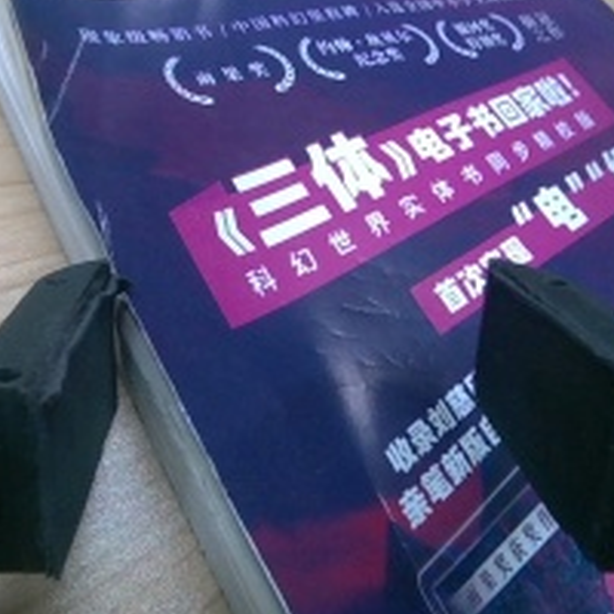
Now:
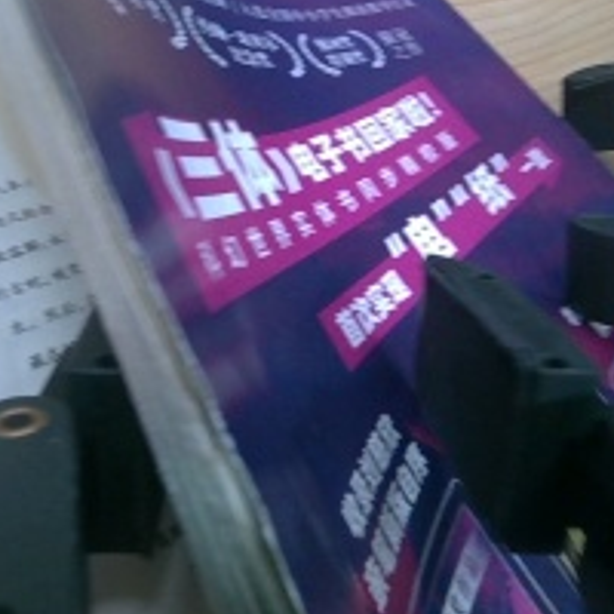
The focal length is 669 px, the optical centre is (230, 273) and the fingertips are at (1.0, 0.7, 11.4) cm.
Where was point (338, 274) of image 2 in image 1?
[447, 247]
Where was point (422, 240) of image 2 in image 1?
[551, 209]
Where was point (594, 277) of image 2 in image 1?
out of view
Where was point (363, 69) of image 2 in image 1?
[502, 50]
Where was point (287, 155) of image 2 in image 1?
[405, 143]
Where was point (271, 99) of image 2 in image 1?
[396, 92]
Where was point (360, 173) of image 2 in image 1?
[491, 147]
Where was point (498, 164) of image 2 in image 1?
out of view
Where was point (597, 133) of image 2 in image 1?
out of view
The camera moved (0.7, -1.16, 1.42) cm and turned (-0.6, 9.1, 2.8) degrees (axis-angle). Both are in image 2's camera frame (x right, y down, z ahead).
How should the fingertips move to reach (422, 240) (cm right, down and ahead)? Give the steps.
In image 1: (551, 209)
Lens distortion: small
With the camera's turn undone = (551, 209) rotated by (0.6, -9.1, -2.8) degrees = (426, 194)
Disparity in y = 194 - 240 = -46 px
Pixels from centre = 194 - 273 = -79 px
Depth = (focal length · move down - pixels from centre · move ahead) / disparity = (669 · (-1.16) - (-79) · 1.42) / (-46) = (-776.04 - (-112.18)) / (-46) = -663.86 / (-46) = 14.4 cm
Right of the camera = (x - centre x) · depth / focal length = (422 - 230) · 14.4 / 669 = 4.1 cm
Down from the camera = (y - centre y) · depth / focal length = (240 - 273) · 14.4 / 669 = -0.7 cm
From the fingertips = (right, down, depth) - fingertips = (4.1, -0.7, 14.4) - (1.0, 0.7, 11.4) = (3.1, -1.4, 3.0) cm
Between the fingers? no
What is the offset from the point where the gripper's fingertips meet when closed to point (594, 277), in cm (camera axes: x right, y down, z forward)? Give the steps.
In image 1: out of view, so can't triangulate
Depth ≈ 13.5 cm
Right of the camera = (x - centre x) · depth / focal length = (594 - 230) · 13.5 / 669 = 7.3 cm
Down from the camera = (y - centre y) · depth / focal length = (277 - 273) · 13.5 / 669 = 0.1 cm
From the fingertips = (right, down, depth) - fingertips = (7.3, 0.1, 13.5) - (1.0, 0.7, 11.4) = (6.3, -0.6, 2.1) cm
Between the fingers? no
